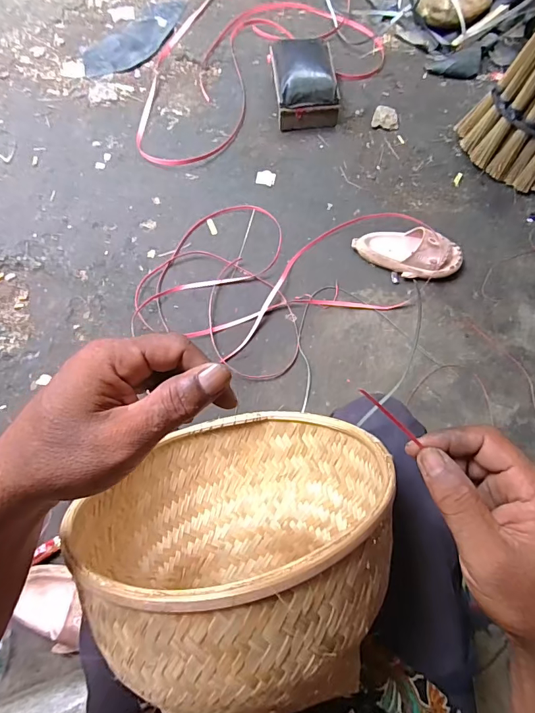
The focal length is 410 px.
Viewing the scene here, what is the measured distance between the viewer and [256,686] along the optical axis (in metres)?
0.249

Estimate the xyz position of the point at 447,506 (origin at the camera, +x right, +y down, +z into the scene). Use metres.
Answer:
(0.106, 0.088, 0.236)

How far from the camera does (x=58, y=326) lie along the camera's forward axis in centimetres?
102.8

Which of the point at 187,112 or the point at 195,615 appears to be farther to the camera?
the point at 187,112

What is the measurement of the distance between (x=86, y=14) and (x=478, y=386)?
5.549ft

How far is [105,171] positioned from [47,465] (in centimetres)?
115.5

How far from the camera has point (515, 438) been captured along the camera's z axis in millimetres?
882

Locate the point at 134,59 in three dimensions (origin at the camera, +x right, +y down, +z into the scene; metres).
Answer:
(-0.427, -0.963, 1.298)

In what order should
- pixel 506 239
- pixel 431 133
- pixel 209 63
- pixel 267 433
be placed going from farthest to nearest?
pixel 209 63 → pixel 431 133 → pixel 506 239 → pixel 267 433

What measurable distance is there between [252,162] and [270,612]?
1145 mm

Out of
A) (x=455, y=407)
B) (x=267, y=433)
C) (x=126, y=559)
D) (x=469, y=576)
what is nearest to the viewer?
(x=469, y=576)

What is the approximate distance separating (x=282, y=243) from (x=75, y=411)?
89.5cm

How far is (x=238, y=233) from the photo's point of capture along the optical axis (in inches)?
42.33

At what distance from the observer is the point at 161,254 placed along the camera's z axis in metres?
1.058

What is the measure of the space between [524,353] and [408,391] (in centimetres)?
31.1

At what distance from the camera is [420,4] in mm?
1183

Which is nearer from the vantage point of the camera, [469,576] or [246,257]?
[469,576]

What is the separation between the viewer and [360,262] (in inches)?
40.21

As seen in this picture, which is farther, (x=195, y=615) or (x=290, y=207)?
(x=290, y=207)

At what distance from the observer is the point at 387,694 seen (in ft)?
1.232

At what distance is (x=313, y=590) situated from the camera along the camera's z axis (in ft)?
0.799

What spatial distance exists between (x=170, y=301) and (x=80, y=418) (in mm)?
827

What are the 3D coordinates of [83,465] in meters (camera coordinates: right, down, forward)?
(-0.094, 0.056, 0.216)
